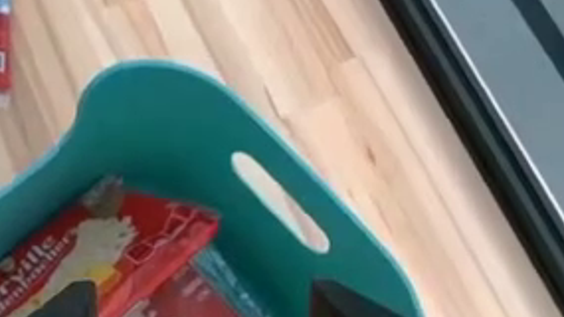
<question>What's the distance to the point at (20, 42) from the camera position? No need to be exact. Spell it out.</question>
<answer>Thirty-eight centimetres.</answer>
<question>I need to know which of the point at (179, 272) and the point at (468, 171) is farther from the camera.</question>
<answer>The point at (468, 171).</answer>
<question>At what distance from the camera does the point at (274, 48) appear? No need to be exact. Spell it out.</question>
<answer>Forty-three centimetres.</answer>
